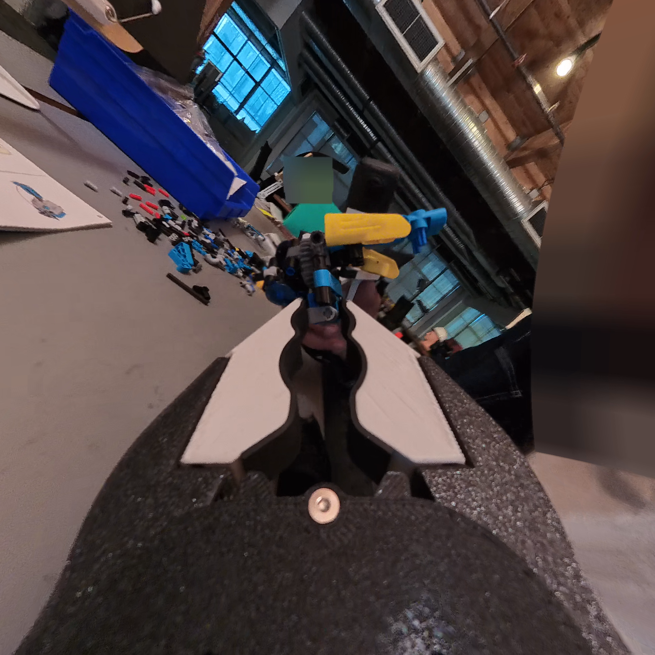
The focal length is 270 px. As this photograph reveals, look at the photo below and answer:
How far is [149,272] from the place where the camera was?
0.262 m

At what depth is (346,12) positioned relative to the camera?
3.561 m

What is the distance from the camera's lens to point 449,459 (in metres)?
0.064

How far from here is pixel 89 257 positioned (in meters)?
0.217

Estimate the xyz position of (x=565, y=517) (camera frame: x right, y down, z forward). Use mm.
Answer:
(231, 184, 267)

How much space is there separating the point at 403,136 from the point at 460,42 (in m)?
1.337

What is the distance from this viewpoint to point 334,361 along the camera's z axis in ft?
1.351

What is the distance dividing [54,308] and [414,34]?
3.943 metres

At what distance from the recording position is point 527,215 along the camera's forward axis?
10.745 feet

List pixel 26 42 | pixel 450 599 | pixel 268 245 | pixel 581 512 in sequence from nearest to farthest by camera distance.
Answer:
pixel 450 599
pixel 581 512
pixel 268 245
pixel 26 42

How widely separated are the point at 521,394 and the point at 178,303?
16.24 inches

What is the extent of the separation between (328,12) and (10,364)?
568.3 centimetres

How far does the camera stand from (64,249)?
20.2 cm

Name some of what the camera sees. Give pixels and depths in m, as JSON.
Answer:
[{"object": "table", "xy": [89, 336], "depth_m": 0.169}, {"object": "brick model", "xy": [319, 269], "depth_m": 0.133}]

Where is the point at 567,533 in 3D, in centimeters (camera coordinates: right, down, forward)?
(22.7, 19.4, 26.0)

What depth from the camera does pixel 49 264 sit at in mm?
184

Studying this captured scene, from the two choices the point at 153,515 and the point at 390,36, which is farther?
the point at 390,36
